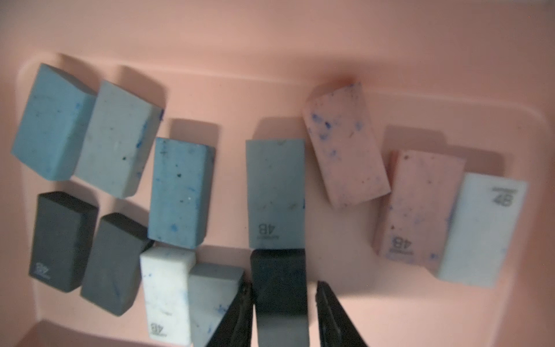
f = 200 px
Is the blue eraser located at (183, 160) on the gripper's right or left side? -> left
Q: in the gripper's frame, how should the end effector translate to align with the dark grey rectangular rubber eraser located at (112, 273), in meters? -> left by 0.084 m, then up by 0.005 m
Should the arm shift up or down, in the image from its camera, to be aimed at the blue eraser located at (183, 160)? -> up
